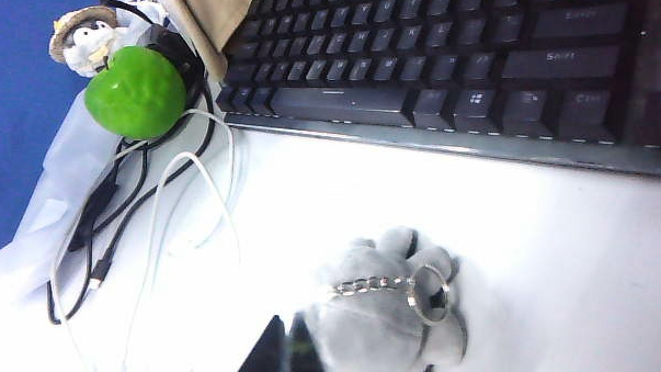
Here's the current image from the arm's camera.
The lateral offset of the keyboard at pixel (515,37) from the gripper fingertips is 87 mm to the right.
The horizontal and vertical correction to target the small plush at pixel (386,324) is 29 mm to the right and 88 mm down.
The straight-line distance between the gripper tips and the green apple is 357 mm.
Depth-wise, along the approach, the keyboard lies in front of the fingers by 150 mm.
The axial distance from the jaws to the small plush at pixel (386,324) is 65 mm.
